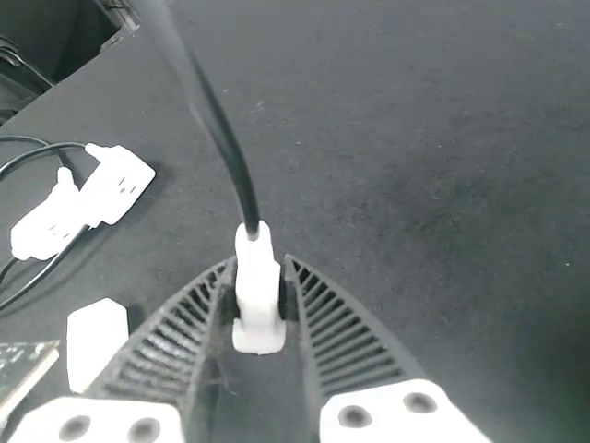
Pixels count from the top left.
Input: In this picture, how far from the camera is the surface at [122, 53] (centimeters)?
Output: 36.0 centimeters
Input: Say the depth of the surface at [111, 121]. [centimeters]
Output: 33.3 centimeters
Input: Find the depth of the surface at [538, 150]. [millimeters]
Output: 222 millimeters
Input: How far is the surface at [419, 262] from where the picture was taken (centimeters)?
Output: 21.9 centimeters
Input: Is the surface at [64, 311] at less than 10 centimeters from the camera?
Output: no
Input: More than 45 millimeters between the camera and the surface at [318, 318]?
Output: yes
